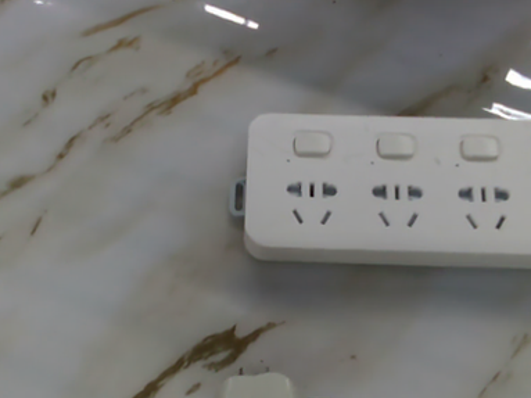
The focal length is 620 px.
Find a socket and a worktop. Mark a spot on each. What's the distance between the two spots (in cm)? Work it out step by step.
Socket: at (452, 189), depth ~ 30.8 cm
Worktop: at (22, 269), depth ~ 32.2 cm
Gap across the image ~ 22.0 cm
Depth gap = 32.2 - 30.8 = 1.4 cm
Straight-line distance = sqrt(gap across the image**2 + depth gap**2) = sqrt(22.0**2 + 1.4**2) = 22.0 cm
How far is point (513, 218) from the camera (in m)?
0.304
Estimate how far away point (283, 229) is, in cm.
30.1
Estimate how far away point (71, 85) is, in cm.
35.6
